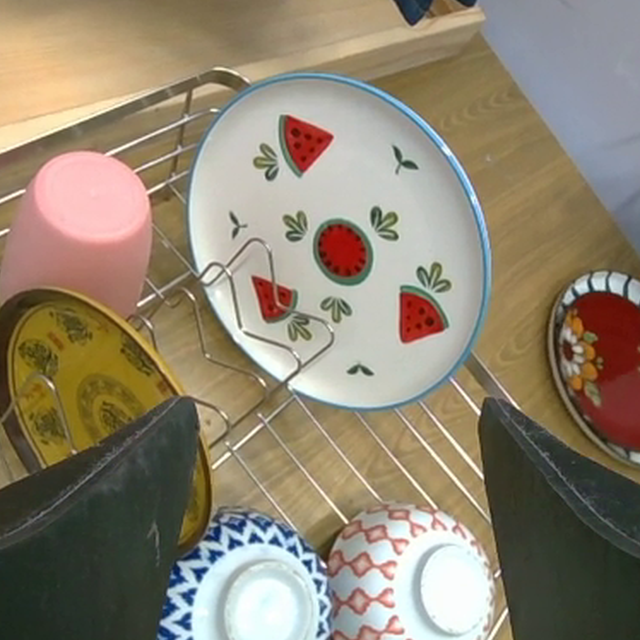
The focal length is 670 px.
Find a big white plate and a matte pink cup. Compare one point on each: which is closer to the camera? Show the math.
Big white plate: pixel (341, 243), depth ≈ 40.1 cm
Matte pink cup: pixel (76, 237), depth ≈ 30.7 cm
Compare the depths: 30.7 < 40.1
Closer: matte pink cup
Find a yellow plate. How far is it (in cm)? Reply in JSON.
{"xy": [89, 380], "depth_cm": 33.5}
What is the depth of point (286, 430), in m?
0.47
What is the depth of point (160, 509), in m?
0.12
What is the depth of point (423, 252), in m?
0.38
